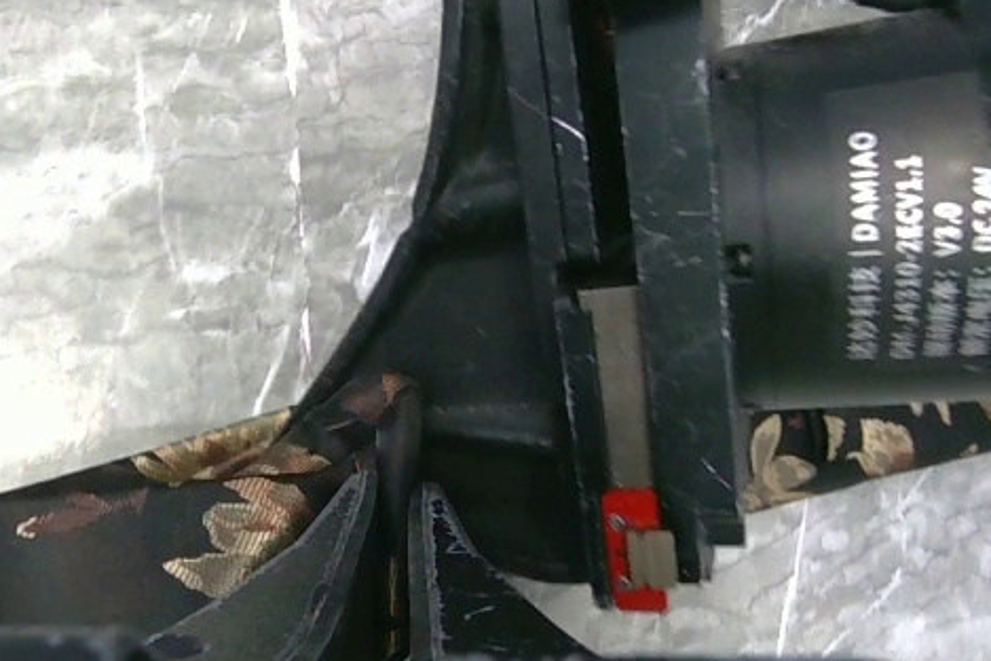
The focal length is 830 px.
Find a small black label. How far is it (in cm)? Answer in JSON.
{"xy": [924, 258], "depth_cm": 9.9}
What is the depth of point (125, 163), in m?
0.190
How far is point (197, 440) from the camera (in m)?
0.175
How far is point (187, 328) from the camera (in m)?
0.190
